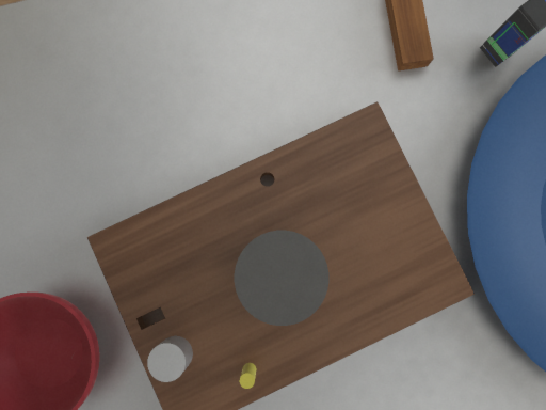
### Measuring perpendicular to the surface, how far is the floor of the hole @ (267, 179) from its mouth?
0.4 inches

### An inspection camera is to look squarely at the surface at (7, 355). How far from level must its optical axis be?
49 degrees

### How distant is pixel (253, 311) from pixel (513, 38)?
9.6 inches

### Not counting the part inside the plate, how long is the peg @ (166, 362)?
1.2 inches

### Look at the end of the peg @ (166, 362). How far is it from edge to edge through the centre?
0.9 inches

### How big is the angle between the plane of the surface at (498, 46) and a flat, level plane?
90 degrees

